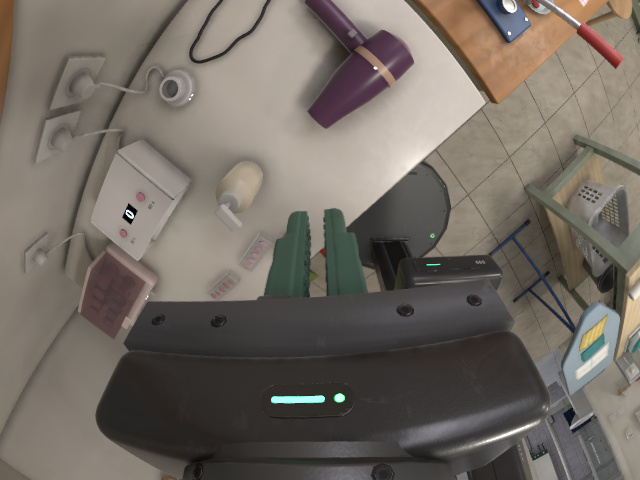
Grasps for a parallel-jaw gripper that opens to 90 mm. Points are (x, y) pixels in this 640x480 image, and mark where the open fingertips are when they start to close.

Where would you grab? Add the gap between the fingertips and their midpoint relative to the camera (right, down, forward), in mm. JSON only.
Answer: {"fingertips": [[163, 106], [183, 64]], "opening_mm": 85, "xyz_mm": [-258, -270, 395]}

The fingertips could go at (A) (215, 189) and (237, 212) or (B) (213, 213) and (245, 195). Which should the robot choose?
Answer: B

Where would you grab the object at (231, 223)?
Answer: [[219, 192], [247, 225]]

